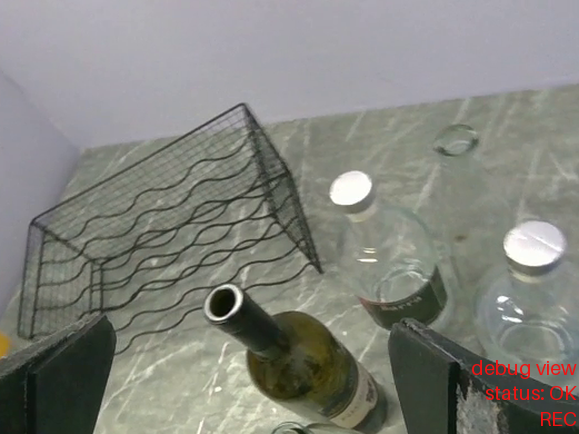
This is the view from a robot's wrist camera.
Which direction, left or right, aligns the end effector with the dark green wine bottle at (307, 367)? right
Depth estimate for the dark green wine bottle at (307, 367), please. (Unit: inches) 14.2 inches
